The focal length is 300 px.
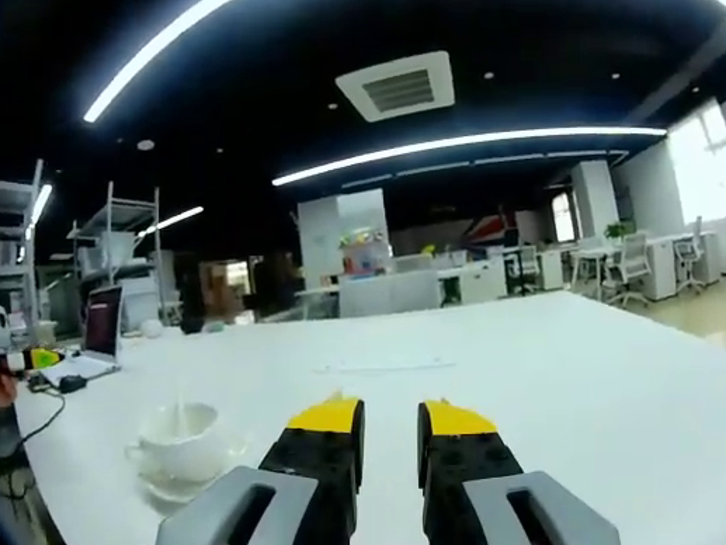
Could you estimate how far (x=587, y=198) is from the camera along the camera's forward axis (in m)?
4.368

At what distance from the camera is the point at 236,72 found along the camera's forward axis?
74.67 inches

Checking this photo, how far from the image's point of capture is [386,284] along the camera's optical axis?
1.297 meters

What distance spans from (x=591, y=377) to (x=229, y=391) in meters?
0.622

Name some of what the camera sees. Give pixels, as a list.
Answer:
- laptop (104,323)

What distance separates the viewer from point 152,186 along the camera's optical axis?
3548 mm

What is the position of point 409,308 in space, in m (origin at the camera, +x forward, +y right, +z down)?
(1.234, 0.194, 0.151)

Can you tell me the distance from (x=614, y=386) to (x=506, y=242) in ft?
10.715

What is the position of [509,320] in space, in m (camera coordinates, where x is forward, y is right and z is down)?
(0.729, 0.393, 0.135)

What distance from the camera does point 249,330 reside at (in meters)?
1.205

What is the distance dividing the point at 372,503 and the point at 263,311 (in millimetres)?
5693

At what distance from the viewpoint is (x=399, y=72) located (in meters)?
1.981

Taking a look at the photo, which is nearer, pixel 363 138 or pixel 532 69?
pixel 532 69

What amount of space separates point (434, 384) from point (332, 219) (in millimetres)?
5337

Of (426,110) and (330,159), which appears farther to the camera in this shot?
(330,159)

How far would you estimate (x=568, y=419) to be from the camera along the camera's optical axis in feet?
0.801

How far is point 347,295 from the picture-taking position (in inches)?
52.98

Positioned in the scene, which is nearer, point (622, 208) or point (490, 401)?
point (490, 401)
